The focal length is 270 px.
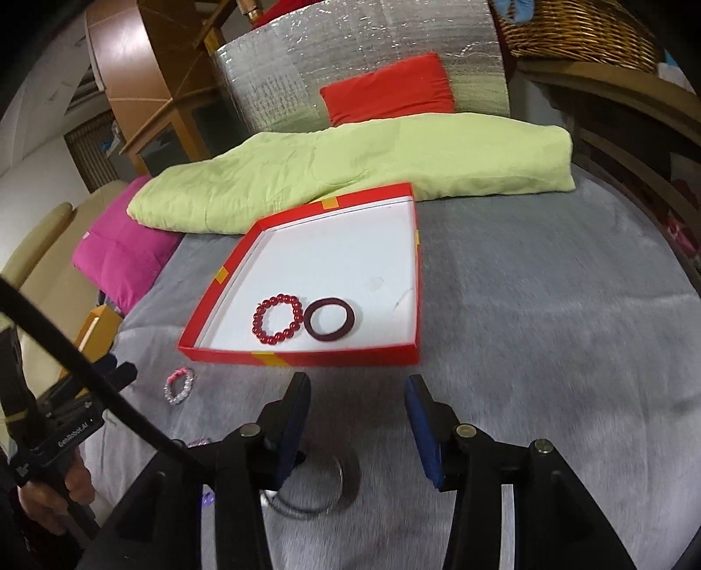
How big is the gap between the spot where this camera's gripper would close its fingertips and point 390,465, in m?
0.076

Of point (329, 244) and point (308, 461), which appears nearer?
point (308, 461)

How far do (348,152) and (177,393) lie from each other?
1.389 feet

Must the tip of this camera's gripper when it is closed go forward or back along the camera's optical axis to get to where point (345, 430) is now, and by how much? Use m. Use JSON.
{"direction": "forward", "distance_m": 0.053}

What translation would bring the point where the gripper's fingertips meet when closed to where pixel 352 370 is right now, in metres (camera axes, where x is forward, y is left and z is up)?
(0.085, 0.003, -0.014)

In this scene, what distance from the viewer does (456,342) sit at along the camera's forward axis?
204 mm

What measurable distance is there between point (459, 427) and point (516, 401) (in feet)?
0.374

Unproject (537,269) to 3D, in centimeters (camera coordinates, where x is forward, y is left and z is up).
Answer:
(22.7, -18.5, 3.9)

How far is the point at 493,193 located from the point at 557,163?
0.393 feet

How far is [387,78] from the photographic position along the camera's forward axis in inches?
23.43

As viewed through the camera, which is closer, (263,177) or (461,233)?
(461,233)

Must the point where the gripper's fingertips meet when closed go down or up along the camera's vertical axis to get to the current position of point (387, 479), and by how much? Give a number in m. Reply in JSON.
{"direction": "down", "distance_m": 0.075}

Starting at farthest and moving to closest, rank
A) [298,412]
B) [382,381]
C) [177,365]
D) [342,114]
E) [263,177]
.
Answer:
[342,114] > [263,177] > [177,365] > [382,381] > [298,412]

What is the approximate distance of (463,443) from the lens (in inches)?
2.84

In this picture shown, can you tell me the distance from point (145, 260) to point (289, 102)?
0.744 metres

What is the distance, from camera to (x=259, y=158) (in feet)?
1.592

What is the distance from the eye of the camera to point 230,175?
1.551ft

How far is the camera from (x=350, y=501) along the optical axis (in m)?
0.146

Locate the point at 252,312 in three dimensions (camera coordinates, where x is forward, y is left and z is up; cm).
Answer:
(29.7, 11.9, -0.4)

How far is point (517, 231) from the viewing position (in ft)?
0.887

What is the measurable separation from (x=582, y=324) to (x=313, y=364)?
0.791 ft

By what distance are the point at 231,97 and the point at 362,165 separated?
2.766ft

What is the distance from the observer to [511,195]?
326mm

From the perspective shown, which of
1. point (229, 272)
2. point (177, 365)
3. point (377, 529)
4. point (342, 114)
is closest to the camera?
point (377, 529)

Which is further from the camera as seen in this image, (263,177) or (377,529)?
(263,177)

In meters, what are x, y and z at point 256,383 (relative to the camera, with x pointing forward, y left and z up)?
(0.233, 0.092, -0.070)

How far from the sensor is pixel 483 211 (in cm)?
31.1
